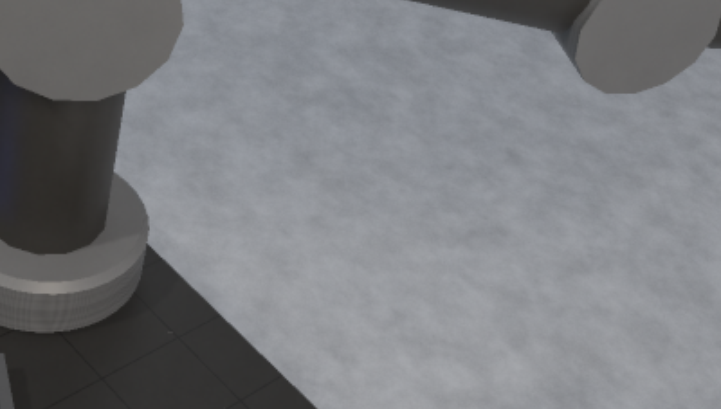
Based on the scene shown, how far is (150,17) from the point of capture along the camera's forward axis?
1.530 feet

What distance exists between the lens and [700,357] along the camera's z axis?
186.1 centimetres

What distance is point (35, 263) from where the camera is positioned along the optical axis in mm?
551

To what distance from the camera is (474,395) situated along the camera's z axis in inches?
66.12
